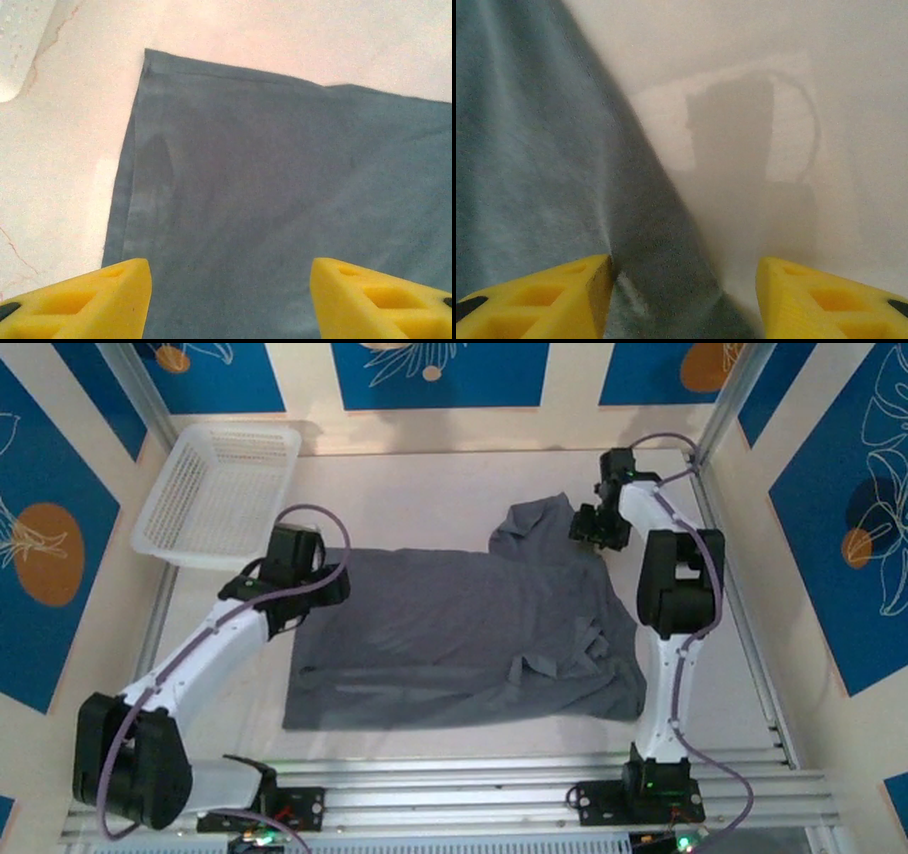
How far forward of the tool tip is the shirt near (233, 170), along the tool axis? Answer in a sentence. Projected onto the approach axis, the distance from the fingertips to the shirt near (233, 170) comes to 14.4 cm.
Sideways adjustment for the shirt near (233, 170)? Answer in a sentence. The horizontal offset in the image from the tool tip to the shirt near (233, 170) is 0.3 cm to the right.
